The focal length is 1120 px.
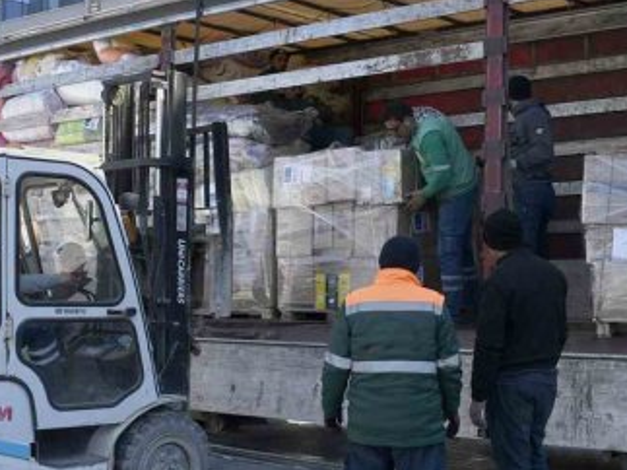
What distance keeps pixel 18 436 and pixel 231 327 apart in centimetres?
303

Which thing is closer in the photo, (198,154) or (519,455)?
(519,455)

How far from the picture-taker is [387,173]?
26.6 feet

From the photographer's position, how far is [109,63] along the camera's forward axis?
32.1 feet

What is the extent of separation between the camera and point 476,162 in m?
8.71

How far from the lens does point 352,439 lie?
17.2 feet

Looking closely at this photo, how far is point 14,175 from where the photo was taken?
604 cm

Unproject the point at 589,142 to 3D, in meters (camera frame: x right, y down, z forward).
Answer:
(2.30, -0.77, 9.30)

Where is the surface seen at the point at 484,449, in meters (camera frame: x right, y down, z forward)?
(1.44, 1.81, 9.39)

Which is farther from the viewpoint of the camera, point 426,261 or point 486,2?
point 426,261

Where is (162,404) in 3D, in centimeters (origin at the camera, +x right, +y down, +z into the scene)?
(-88, 99, 656)

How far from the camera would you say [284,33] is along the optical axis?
8545 mm

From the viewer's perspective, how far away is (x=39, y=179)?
20.2 ft

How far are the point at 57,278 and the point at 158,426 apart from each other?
1051 mm

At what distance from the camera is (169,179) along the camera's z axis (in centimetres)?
713

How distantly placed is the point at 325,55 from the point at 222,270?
9.84 ft

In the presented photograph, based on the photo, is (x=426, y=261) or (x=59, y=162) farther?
(x=426, y=261)

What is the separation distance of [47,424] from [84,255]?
962 millimetres

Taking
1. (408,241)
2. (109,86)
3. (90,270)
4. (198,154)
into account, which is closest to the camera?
(408,241)

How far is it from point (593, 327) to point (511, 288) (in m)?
2.23

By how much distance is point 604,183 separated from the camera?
6700 millimetres

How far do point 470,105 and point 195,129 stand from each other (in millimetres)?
3408

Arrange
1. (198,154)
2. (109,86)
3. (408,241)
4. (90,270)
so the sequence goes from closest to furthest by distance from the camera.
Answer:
(408,241) → (90,270) → (109,86) → (198,154)
